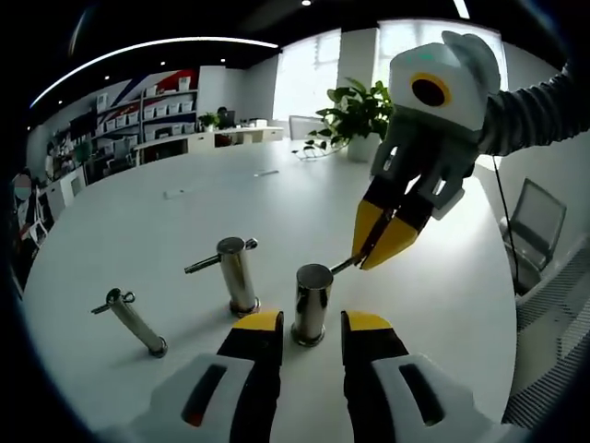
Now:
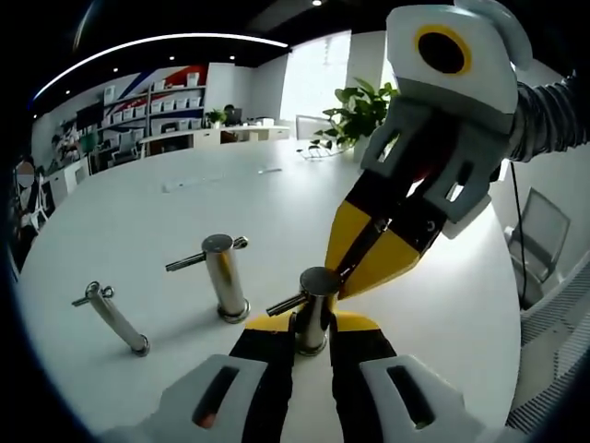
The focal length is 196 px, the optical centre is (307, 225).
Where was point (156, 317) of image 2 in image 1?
[171, 319]
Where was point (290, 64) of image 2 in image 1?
[281, 64]
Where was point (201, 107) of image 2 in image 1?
[193, 111]
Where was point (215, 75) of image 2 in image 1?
[206, 78]
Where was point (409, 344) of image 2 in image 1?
[409, 330]
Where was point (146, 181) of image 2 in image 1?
[146, 188]
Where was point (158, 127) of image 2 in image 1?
[151, 133]
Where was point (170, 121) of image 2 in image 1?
[163, 126]
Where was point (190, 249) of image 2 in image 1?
[198, 253]
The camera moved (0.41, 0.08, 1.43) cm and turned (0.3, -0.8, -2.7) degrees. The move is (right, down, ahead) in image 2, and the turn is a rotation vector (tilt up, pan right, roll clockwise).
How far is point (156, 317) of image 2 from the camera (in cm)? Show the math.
Match in image 1: (171, 319)
Lens distortion: too large to triangulate
Depth by eye: about 10.7 cm
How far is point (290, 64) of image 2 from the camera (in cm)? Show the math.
Match in image 1: (281, 64)
Lens distortion: too large to triangulate
Depth by eye: about 326.9 cm
